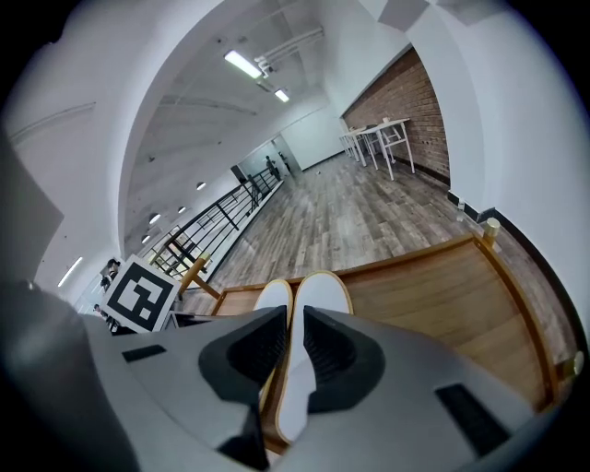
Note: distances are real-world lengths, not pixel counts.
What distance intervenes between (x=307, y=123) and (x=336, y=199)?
13.974 feet

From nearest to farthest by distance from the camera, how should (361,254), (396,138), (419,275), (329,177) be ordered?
(419,275)
(361,254)
(396,138)
(329,177)

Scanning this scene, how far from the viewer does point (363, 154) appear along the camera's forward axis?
3.438m

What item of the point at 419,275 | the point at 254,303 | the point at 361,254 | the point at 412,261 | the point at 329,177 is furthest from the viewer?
the point at 329,177

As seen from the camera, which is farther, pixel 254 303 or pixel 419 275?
pixel 254 303

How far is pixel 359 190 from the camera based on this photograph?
6.383ft

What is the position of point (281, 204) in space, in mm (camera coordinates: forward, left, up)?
(3545, 310, 928)

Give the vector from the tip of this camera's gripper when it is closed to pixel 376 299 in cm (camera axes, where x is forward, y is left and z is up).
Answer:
(8.1, -13.5, -3.8)

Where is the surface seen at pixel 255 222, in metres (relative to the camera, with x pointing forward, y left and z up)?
(3.476, 0.963, 0.442)

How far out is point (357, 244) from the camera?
3.898 ft

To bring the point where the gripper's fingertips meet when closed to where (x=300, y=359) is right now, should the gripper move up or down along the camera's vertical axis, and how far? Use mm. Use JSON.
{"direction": "down", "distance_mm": 116}

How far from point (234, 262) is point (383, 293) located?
8.003 feet

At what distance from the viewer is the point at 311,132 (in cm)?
445.7

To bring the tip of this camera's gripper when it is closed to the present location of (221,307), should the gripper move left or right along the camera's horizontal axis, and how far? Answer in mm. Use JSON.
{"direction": "left", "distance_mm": 208}

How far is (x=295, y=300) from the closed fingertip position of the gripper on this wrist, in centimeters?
15.9

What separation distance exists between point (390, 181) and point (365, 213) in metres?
0.820

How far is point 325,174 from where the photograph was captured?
11.948ft

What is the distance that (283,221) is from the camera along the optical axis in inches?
99.43

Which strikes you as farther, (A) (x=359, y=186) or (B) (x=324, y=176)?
(B) (x=324, y=176)

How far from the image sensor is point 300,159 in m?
5.134

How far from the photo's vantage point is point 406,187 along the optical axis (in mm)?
1395

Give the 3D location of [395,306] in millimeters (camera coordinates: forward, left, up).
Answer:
(163, -146, -96)

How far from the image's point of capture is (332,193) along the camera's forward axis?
2395mm

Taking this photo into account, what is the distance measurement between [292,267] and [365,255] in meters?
0.712

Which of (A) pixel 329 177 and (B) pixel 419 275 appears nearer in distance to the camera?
(B) pixel 419 275

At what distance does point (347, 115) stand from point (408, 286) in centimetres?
560.0

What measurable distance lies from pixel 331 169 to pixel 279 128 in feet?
9.546
